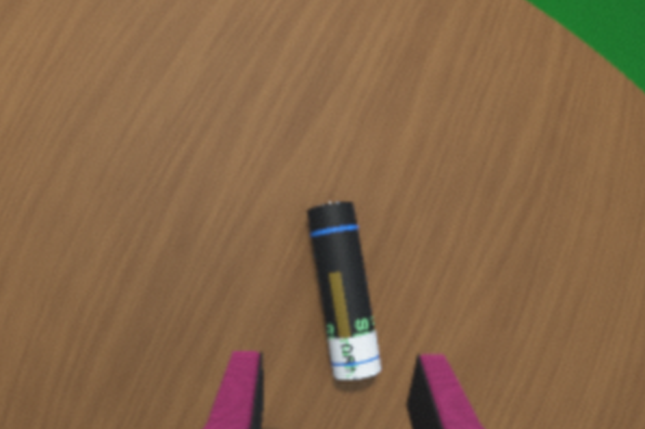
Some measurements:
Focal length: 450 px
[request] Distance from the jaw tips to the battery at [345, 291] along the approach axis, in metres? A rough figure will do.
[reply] That'd be 0.06 m.
